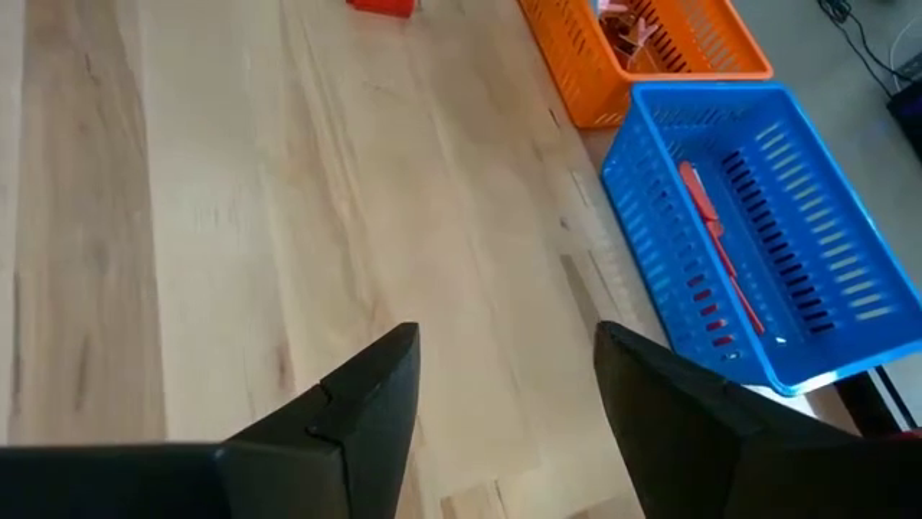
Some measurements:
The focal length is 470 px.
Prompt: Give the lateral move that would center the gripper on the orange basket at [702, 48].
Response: It comes to 13.7 cm to the right.

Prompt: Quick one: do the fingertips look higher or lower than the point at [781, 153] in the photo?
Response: In the photo, the fingertips appear lower than the point at [781, 153].

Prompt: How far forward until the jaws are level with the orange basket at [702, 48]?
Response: Roughly 23.0 cm ahead of the tips.

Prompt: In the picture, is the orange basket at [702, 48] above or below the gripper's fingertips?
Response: In the picture, the orange basket at [702, 48] is above the gripper's fingertips.

